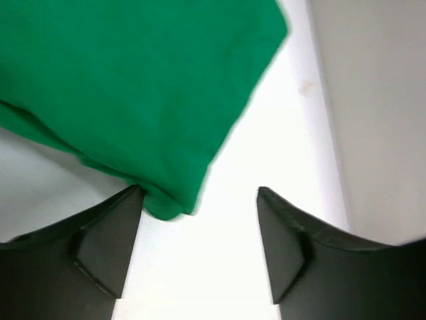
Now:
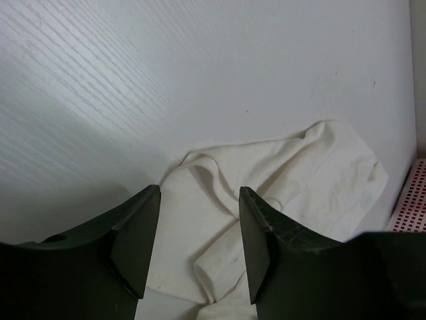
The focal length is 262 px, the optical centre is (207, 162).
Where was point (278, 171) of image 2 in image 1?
out of view
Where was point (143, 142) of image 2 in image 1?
out of view
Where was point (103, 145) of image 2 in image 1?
out of view
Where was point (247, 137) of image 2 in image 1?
out of view
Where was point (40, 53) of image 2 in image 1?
out of view
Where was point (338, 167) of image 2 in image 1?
out of view
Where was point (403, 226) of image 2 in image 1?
out of view
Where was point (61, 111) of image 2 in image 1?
out of view
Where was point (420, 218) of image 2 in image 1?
out of view
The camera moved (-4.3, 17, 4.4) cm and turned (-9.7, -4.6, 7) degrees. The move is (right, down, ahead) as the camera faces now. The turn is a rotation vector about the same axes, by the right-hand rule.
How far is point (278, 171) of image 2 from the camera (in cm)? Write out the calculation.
In image 1: out of view, so can't triangulate
Estimated depth ≈ 27.4 cm
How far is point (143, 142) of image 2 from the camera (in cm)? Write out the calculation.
In image 1: out of view, so can't triangulate
Estimated depth ≈ 16.7 cm
